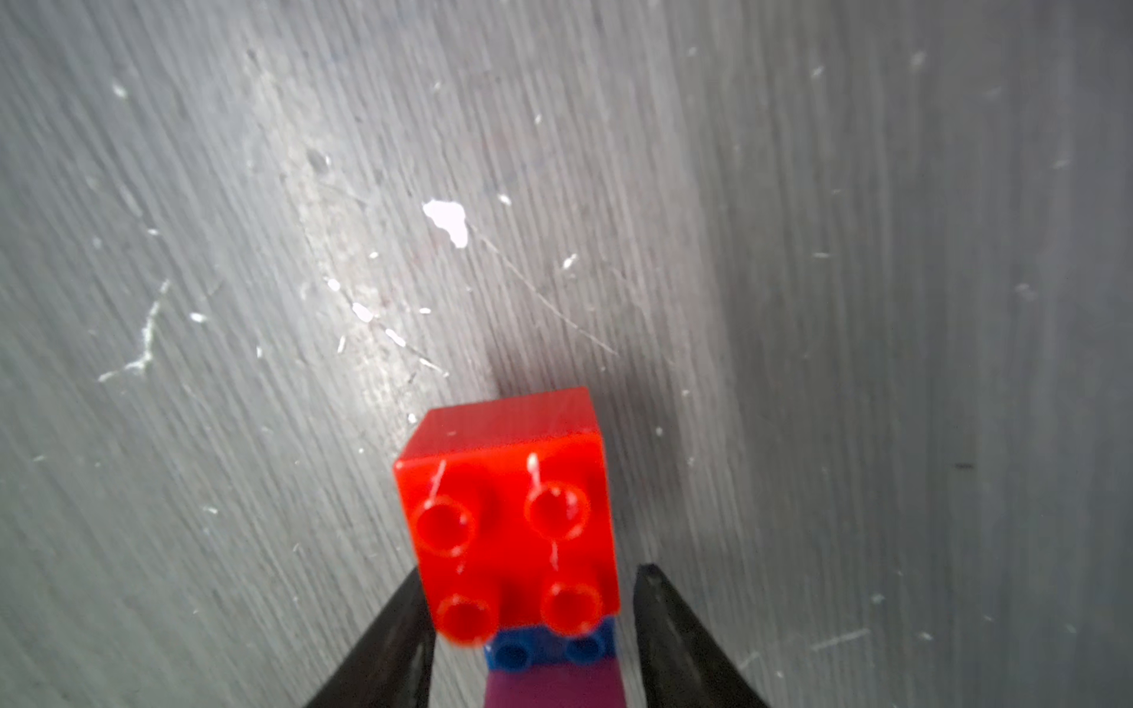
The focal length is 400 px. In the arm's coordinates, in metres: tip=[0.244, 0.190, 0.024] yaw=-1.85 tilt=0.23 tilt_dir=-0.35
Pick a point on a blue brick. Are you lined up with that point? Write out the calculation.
Blue brick: at (545, 650)
Where the gripper would land: (551, 545)
Offset right in the picture ≈ -0.001 m
Offset up in the picture ≈ -0.007 m
Picture right, in the arm's axes = (cos(yaw), sin(yaw)) = (cos(-1.85), sin(-1.85)) = (-0.276, -0.961)
Picture up, in the arm's axes = (-sin(yaw), cos(yaw)) = (0.961, -0.276)
Move = offset right × picture right + offset up × picture up = -0.001 × (-0.276, -0.961) + (-0.007) × (0.961, -0.276) = (-0.006, 0.003) m
New position = tip + move = (0.244, 0.190) + (-0.006, 0.003) = (0.238, 0.193) m
Distance to move = √((-0.006)² + 0.003²) = 0.007 m
Lined up (within 0.02 m)? 0.007 < 0.02, so yes
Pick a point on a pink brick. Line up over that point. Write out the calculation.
Pink brick: at (552, 686)
Where the gripper would land: (551, 545)
Offset right in the picture ≈ 0.000 m
Offset up in the picture ≈ -0.010 m
Picture right, in the arm's axes = (cos(yaw), sin(yaw)) = (cos(-1.85), sin(-1.85)) = (-0.276, -0.961)
Picture up, in the arm's axes = (-sin(yaw), cos(yaw)) = (0.961, -0.276)
Move = offset right × picture right + offset up × picture up = 0.000 × (-0.276, -0.961) + (-0.010) × (0.961, -0.276) = (-0.010, 0.003) m
New position = tip + move = (0.244, 0.190) + (-0.010, 0.003) = (0.234, 0.193) m
Distance to move = √((-0.010)² + 0.003²) = 0.010 m
Lined up to begin with (within 0.02 m)? 0.010 < 0.02, so yes
